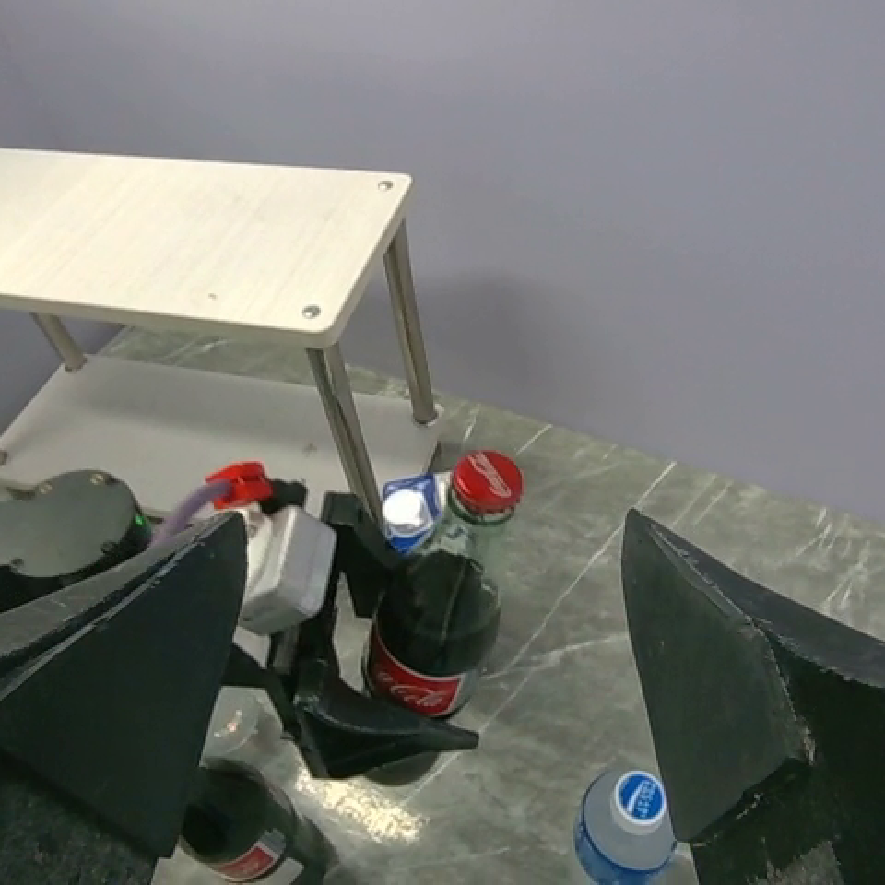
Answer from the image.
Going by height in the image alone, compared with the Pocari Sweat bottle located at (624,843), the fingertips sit higher.
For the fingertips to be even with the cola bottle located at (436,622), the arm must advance 7cm.
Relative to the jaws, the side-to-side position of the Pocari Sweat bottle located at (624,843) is 10cm to the right.
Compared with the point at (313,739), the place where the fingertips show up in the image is higher.
